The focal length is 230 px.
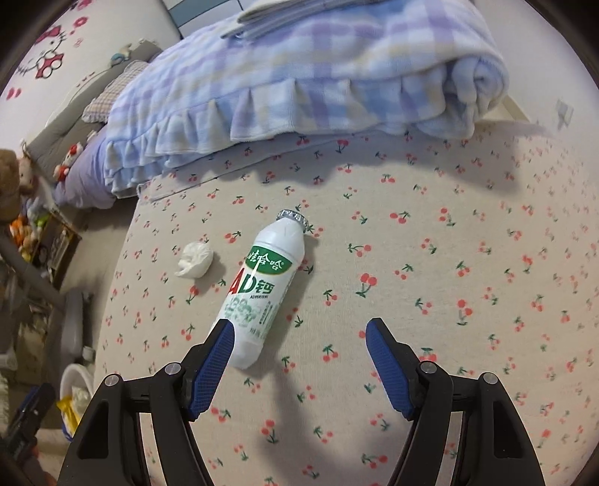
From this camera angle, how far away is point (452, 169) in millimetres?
181

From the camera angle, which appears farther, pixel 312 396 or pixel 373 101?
pixel 373 101

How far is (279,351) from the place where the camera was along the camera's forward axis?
15.6 centimetres

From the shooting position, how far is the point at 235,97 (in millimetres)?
176

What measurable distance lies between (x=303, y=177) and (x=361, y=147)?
0.072 metres

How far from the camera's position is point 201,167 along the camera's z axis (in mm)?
265

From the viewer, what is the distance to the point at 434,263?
0.152m

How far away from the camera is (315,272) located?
17.5 centimetres

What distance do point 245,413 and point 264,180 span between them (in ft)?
0.722

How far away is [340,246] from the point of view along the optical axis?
0.179 metres

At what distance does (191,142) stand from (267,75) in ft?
0.408

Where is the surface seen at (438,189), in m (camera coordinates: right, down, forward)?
(0.125, -0.067, 0.176)

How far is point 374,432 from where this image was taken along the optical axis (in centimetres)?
11.5

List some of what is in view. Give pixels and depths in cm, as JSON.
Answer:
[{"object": "white plastic drink bottle", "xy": [262, 288], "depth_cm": 14.3}, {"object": "small crumpled white tissue", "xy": [195, 260], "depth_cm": 18.5}, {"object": "frilled blue-and-lilac checked blanket", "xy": [300, 75], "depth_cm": 15.1}]

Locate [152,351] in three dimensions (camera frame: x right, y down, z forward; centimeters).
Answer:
(-14.5, 8.6, 17.9)

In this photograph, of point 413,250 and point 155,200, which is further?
point 155,200

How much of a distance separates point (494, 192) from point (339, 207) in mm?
160

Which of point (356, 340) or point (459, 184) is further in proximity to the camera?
point (459, 184)
